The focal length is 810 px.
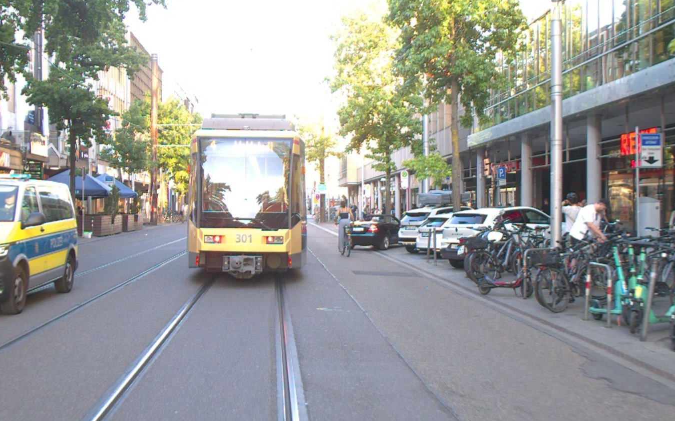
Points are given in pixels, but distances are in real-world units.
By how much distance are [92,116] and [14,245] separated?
28.1m

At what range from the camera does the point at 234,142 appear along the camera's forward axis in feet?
52.3

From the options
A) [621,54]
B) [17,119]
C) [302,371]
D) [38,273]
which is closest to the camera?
[302,371]

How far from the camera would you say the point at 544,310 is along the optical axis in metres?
13.5

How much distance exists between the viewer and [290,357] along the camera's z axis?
8514 millimetres

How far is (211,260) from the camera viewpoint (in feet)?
53.1

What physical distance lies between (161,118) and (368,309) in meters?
58.1

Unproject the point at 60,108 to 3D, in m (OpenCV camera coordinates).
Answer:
(-12.93, -4.54, 37.16)

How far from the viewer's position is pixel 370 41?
125ft

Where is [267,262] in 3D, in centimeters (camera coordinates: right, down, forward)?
(-139, 99, 1602)

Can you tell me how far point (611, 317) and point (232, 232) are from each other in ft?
22.7

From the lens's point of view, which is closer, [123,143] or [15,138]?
[15,138]

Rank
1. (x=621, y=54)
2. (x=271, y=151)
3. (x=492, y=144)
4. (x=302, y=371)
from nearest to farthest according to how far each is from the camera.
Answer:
(x=302, y=371), (x=271, y=151), (x=621, y=54), (x=492, y=144)

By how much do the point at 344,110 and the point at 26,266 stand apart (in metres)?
27.5

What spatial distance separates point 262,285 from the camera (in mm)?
15975

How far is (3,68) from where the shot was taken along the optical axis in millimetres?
25319

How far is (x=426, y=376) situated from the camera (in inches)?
301

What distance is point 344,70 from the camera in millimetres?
39162

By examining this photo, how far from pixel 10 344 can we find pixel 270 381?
11.8 feet

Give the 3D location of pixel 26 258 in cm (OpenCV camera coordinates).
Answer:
(-460, 67, 1175)

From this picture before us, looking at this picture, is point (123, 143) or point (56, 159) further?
point (123, 143)

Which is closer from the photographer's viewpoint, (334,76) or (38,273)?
(38,273)

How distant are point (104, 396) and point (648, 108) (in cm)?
1880
